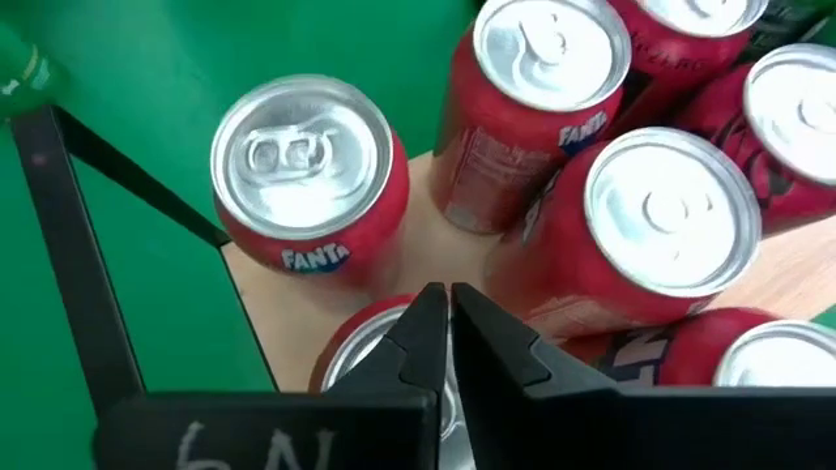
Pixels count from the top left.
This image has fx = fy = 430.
Q: would the front-row can be more than 30 millimeters across
A: Yes.
Q: Camera distance of the black rail?
A: The black rail sits about 103 millimeters away.
